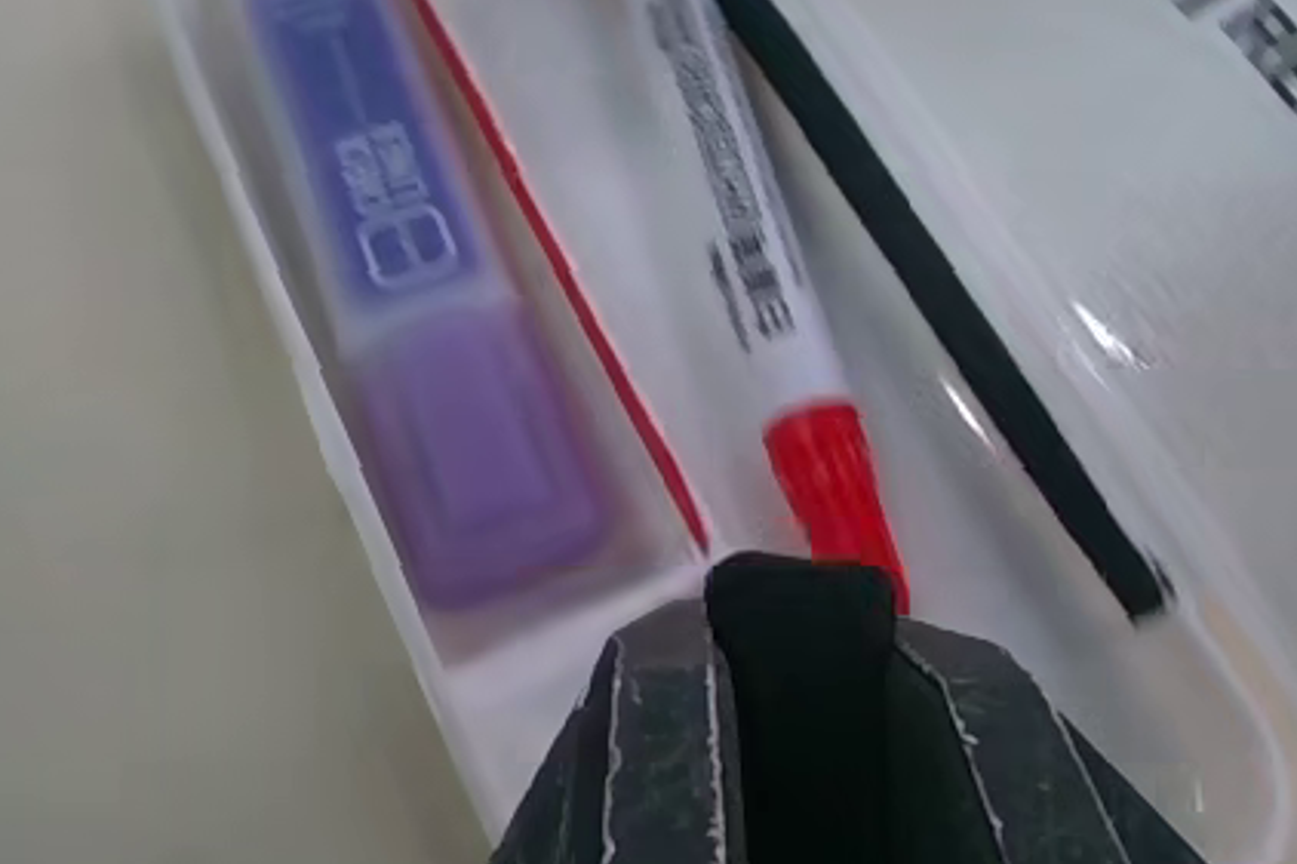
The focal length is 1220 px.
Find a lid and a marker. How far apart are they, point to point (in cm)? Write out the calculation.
Lid: pixel (1277, 93), depth: about 14.4 cm
Marker: pixel (812, 425), depth: about 15.7 cm
Gap across the image: about 6.7 cm
Depth gap = 15.7 - 14.4 = 1.3 cm
Total distance = sqrt(gap across the image^2 + depth gap^2) = sqrt(6.7^2 + 1.3^2) = 6.8 cm
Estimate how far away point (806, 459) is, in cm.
15.6
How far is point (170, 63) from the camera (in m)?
0.193
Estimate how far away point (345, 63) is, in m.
0.174
